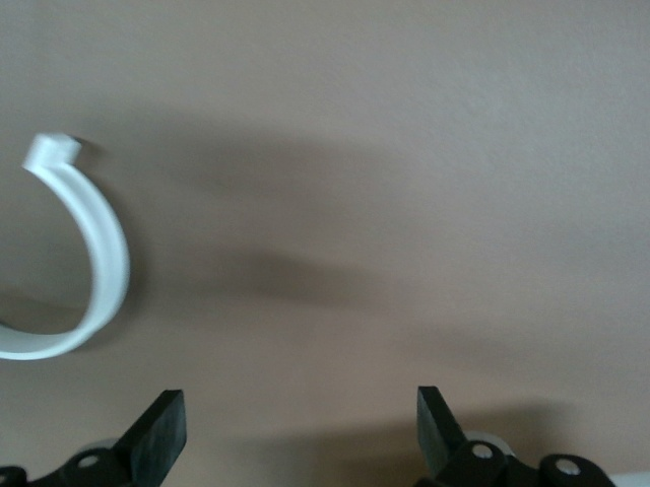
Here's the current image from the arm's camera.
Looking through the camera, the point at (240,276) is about 11.2 inches away.
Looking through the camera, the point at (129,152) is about 10.4 inches away.
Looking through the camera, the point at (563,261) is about 10.5 inches away.
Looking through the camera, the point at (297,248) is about 10.9 inches away.
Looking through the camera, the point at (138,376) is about 12.4 inches away.
